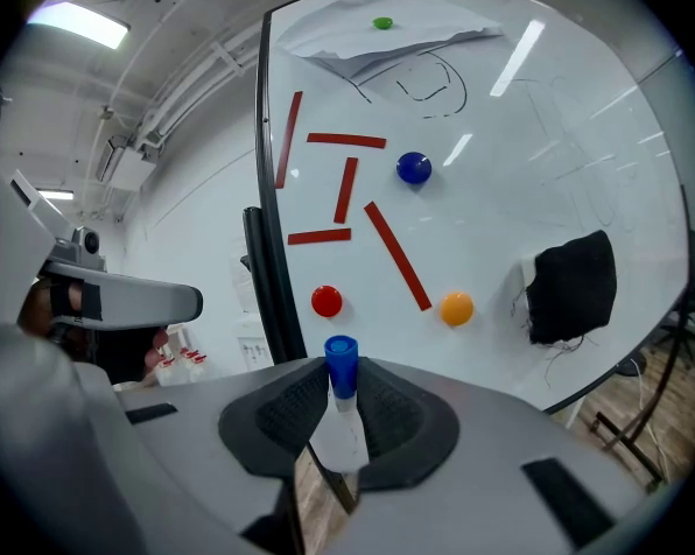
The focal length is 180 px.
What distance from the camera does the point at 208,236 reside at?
1351 mm

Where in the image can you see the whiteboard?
(516, 149)

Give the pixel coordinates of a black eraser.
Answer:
(570, 286)

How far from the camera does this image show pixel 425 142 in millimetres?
129

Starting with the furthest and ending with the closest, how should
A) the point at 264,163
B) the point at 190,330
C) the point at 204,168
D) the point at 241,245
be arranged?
the point at 190,330 > the point at 204,168 > the point at 241,245 > the point at 264,163

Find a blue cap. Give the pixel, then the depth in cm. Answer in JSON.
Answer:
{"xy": [341, 370], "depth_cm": 10.3}

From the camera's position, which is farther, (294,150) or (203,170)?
(203,170)

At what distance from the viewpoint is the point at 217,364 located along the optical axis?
4.954ft

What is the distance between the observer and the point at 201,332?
152.3 centimetres

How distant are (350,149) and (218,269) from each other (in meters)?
1.661

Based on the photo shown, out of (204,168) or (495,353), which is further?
(204,168)

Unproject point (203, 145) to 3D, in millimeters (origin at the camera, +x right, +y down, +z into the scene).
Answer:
(-1573, -1441, 1290)

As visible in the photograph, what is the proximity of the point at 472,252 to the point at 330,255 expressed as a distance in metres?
0.127

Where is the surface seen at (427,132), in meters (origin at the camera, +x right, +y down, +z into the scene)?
(0.075, -0.134, 0.126)

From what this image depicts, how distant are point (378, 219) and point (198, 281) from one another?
1996 mm

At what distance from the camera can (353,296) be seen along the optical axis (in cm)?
16.0

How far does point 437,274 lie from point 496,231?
0.067m

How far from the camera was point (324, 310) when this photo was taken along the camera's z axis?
16.1cm

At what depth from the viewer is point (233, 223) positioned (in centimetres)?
125.6

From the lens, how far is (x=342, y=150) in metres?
0.146
